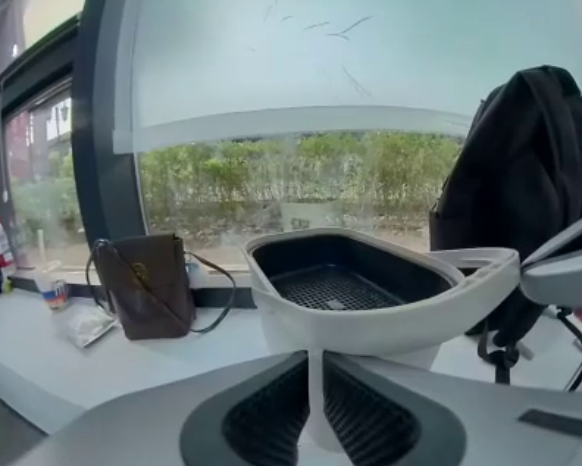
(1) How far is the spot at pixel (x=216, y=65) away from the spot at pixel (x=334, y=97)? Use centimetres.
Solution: Estimated: 25.2 cm.
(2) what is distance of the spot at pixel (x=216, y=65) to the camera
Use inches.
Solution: 15.6 in or so.
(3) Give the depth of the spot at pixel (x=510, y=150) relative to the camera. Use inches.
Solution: 9.1 in.
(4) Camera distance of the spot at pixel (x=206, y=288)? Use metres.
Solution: Its depth is about 0.444 m.
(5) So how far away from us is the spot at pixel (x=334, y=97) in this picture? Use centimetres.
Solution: Depth: 40.3 cm.
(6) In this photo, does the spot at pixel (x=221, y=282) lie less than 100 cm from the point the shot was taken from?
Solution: Yes
